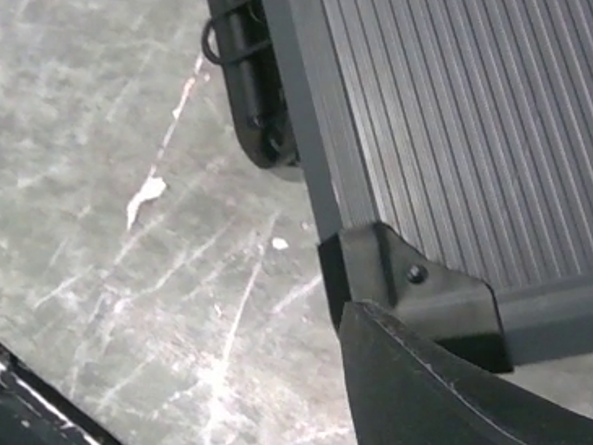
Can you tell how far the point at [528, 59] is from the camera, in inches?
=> 8.3
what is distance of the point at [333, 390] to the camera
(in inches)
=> 12.9
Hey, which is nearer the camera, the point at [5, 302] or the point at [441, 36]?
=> point at [441, 36]
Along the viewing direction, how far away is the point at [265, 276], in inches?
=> 13.6
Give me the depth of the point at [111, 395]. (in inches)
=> 14.7
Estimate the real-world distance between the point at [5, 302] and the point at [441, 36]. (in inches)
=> 12.0
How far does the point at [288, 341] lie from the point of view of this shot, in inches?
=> 13.3
